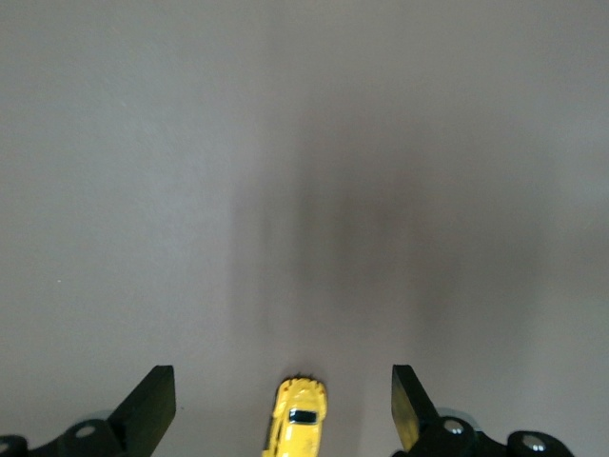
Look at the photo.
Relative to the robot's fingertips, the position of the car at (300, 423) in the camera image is lower.
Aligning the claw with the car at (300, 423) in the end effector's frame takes 0.4 cm to the right and 10.7 cm down.
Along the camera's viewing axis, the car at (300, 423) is 30.4 cm out.
